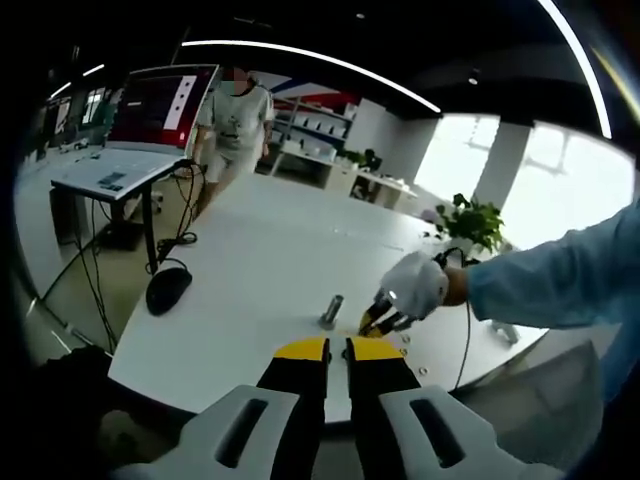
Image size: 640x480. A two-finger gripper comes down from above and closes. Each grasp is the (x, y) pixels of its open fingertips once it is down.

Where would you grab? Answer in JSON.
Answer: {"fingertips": [[322, 305], [344, 315]]}

